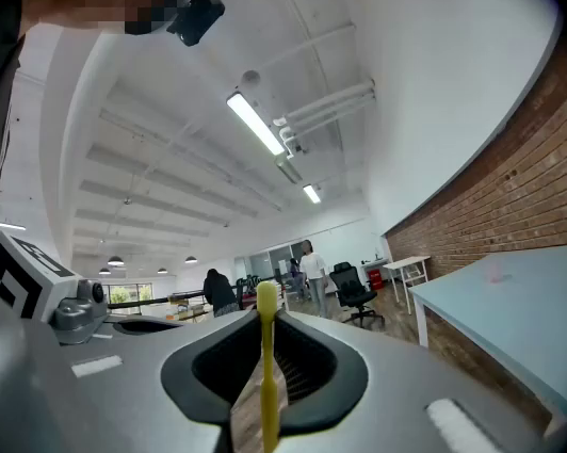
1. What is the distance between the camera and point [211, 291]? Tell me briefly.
About 7 feet from the camera.
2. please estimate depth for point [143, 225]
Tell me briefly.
13 feet or so.
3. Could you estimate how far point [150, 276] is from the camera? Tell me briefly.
Maybe 15 feet.
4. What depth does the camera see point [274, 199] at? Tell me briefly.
It's 16 feet away.
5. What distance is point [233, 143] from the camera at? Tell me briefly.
8 feet.
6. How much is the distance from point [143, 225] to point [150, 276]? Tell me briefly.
Roughly 7 feet.
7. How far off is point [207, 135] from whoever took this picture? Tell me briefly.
Close to 7 feet.
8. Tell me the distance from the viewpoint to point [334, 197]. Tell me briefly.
Depth: 17 feet.
